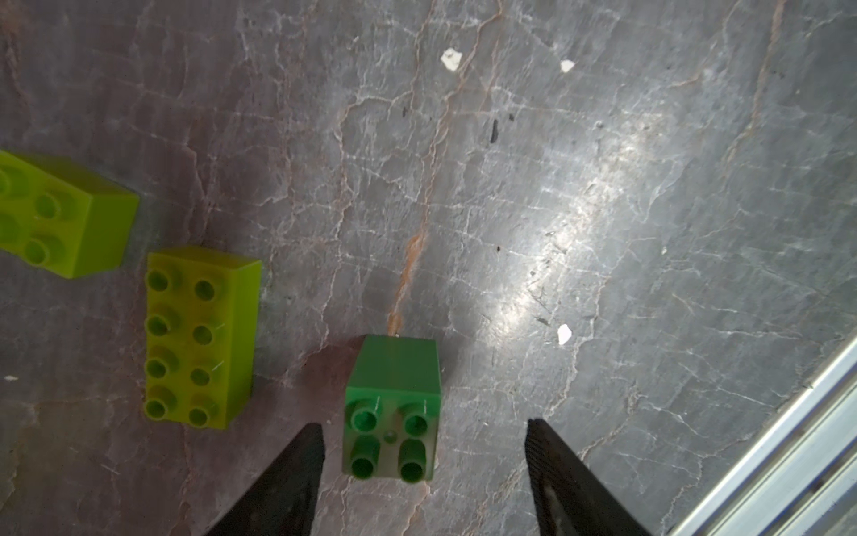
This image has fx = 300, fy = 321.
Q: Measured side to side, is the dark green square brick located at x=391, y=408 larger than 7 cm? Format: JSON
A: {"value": false}
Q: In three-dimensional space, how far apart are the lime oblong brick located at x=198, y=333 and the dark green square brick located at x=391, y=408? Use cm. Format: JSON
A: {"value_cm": 7.6}
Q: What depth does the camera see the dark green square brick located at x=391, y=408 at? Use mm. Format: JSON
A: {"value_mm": 98}
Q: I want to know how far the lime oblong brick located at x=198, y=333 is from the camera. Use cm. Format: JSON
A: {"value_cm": 11.0}
